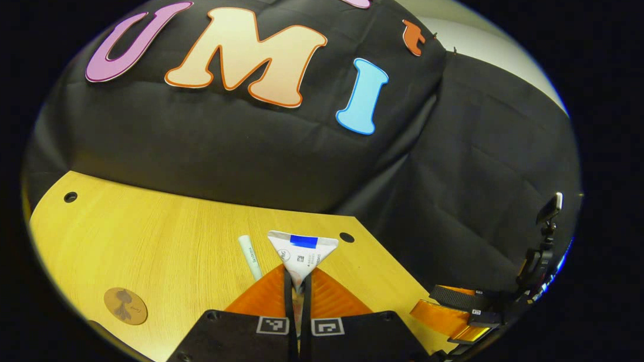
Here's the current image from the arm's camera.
Prompt: For this image, is the toothpaste tube near (x=302, y=254) less than 20 cm away from the camera?
Response: yes

Prompt: For this image, is the wooden desktop near (x=149, y=238) less than 60 cm away from the camera?
Response: yes

Prompt: For this image, is the point at (x=255, y=175) less than 30 cm away from the camera?
Response: no

Prompt: For this image, is the point at (x=350, y=191) less than 57 cm away from the camera?
Response: no

Prompt: For this image, is the point at (x=351, y=130) less than 110 cm away from the camera?
Response: yes

Prompt: For this image, is the point at (x=289, y=78) less than 78 cm away from the camera?
Response: yes

